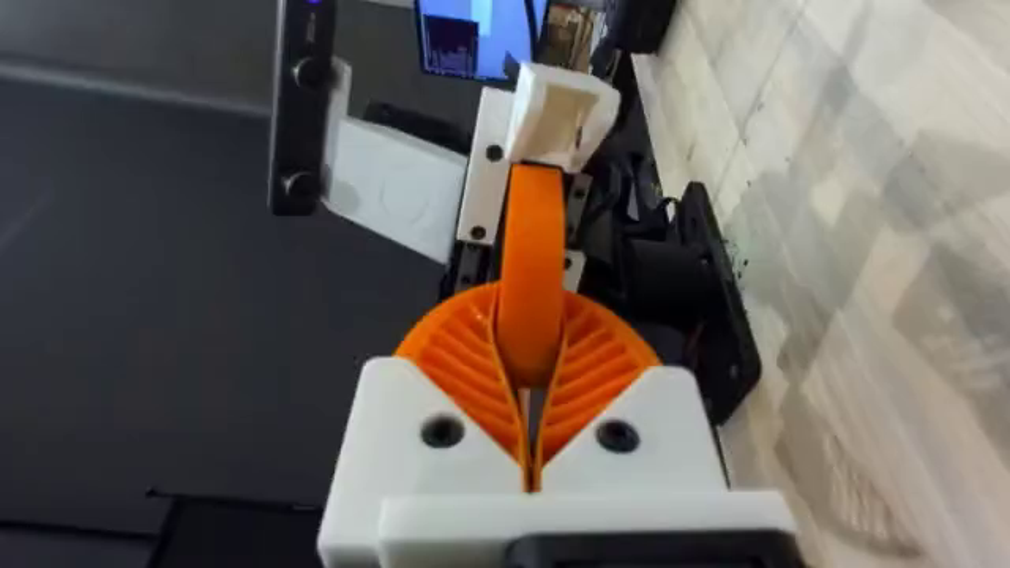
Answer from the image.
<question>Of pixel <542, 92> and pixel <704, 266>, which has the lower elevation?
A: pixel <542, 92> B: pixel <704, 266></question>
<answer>B: pixel <704, 266></answer>
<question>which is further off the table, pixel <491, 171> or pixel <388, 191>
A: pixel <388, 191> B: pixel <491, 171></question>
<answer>A: pixel <388, 191></answer>
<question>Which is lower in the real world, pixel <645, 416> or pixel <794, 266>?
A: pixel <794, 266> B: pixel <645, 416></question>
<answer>A: pixel <794, 266></answer>
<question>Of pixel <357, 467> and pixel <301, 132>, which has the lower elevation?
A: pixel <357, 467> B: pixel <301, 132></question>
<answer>A: pixel <357, 467></answer>
